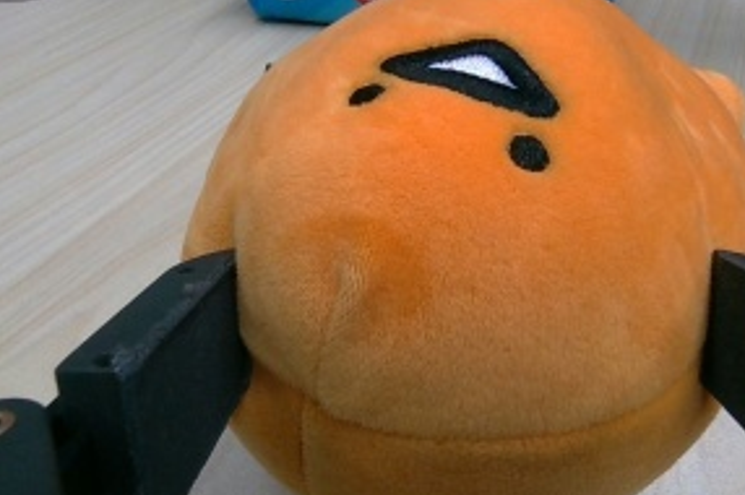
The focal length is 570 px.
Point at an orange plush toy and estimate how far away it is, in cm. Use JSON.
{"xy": [480, 191], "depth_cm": 7.0}
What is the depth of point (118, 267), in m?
0.195
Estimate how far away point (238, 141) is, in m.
0.094
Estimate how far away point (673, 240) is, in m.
0.077
